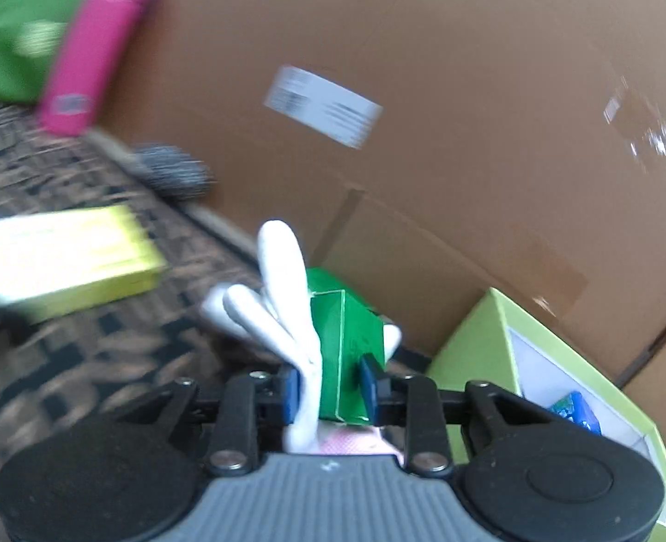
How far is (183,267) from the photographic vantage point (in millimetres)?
217

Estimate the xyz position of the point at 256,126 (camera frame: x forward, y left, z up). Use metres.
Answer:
(0.267, 0.064, 0.122)

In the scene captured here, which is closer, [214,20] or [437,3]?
[437,3]

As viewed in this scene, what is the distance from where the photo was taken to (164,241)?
226 millimetres

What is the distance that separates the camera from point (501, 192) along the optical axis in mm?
233

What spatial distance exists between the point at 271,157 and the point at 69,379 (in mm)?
224

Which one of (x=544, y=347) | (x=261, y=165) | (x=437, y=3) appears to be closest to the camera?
(x=437, y=3)

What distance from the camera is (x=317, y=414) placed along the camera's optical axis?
119 millimetres

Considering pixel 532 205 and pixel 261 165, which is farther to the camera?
pixel 261 165

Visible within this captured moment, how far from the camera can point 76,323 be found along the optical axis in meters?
0.14

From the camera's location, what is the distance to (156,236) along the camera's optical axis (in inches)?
8.91

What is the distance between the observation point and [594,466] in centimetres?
4.4

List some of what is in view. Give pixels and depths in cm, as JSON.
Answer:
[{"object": "lime box", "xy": [504, 343], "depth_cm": 16.5}, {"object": "green box", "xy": [349, 347], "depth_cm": 13.8}]

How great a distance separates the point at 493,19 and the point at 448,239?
0.18 meters

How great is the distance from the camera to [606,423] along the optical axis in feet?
0.76

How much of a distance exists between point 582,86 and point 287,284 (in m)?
0.26

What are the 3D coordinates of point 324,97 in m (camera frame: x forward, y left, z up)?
(0.244, 0.007, 0.136)

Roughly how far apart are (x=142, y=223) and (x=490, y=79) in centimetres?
27.9
